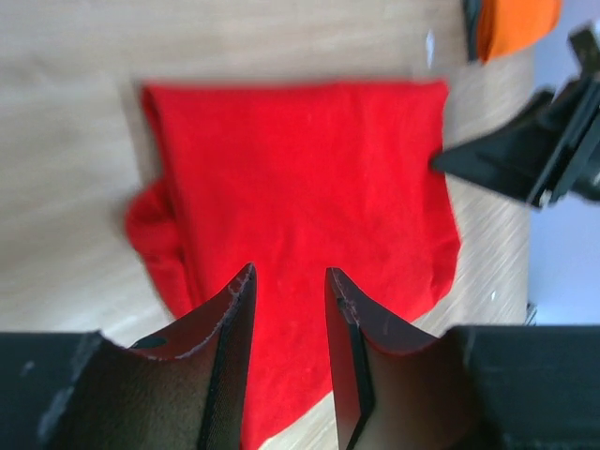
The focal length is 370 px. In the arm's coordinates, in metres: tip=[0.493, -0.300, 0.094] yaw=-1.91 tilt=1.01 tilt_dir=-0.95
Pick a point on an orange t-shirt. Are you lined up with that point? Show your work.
Orange t-shirt: pixel (514, 23)
Where the gripper would land, going straight down: (219, 253)
Error right in the image ≈ 0.338 m
Error up in the image ≈ 0.203 m
Image right, in the arm's axes = (cos(yaw), sin(yaw)) = (cos(-1.91), sin(-1.91)) = (-0.333, -0.943)
Image up, in the arm's axes = (-sin(yaw), cos(yaw)) = (0.943, -0.333)
Move = error right × image right + error up × image up = 0.338 × (-0.333, -0.943) + 0.203 × (0.943, -0.333) = (0.079, -0.386) m
Target = tip + move = (0.493, -0.300) + (0.079, -0.386) = (0.572, -0.686) m
Distance to move = √(0.079² + (-0.386)²) = 0.394 m
Lined up (within 0.02 m)? 0.394 ≥ 0.02, so no
